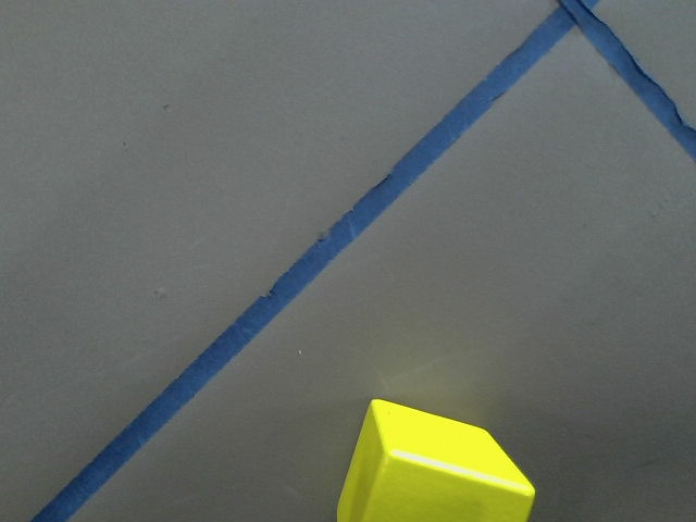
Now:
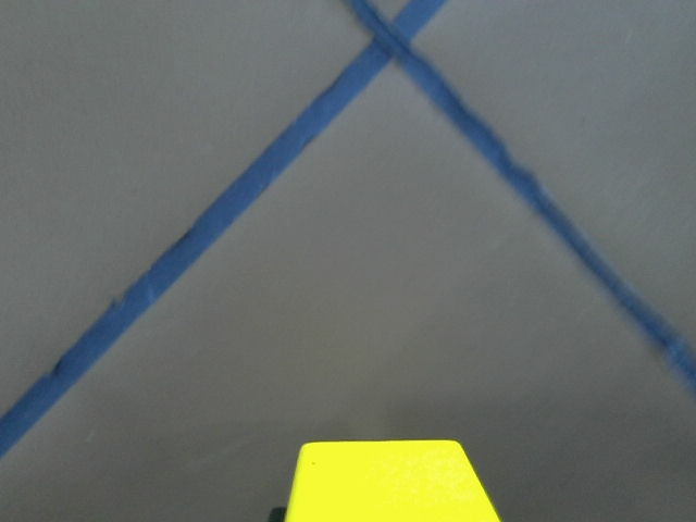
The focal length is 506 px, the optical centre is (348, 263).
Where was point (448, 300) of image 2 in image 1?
[615, 248]
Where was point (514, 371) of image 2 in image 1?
[672, 316]
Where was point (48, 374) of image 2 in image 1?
[264, 296]
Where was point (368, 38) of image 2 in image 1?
[555, 3]
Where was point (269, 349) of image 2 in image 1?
[452, 284]
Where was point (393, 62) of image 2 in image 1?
[577, 25]
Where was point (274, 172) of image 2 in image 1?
[465, 125]
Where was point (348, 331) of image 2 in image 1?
[523, 271]
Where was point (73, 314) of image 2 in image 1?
[287, 245]
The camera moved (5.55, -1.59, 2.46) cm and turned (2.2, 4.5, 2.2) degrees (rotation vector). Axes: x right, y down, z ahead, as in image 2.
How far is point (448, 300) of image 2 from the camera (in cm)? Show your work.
Same point in image 1: (615, 248)
Lens distortion: small
Without the rotation = (615, 248) rotated by (-2.2, -4.5, -2.2) degrees = (566, 259)
Parallax in x = 566 − 448 = 118 px
Pixels from centre = 566 − 348 = 218 px
Depth = (focal length × move right − pixels from centre × move ahead) / parallax = (506 × 5.55 − 218 × 2.46) / 118 = (2808.3 − 536.28) / 118 = 2272.02 / 118 = 19.3 cm
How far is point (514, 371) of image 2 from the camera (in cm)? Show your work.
Same point in image 1: (672, 316)
Lens distortion: small
Without the rotation = (672, 316) rotated by (-2.2, -4.5, -2.2) degrees = (622, 322)
Parallax in x = 622 − 514 = 108 px
Pixels from centre = 622 − 348 = 274 px
Depth = (focal length × move right − pixels from centre × move ahead) / parallax = (506 × 5.55 − 274 × 2.46) / 108 = (2808.3 − 674.04) / 108 = 2134.26 / 108 = 19.8 cm
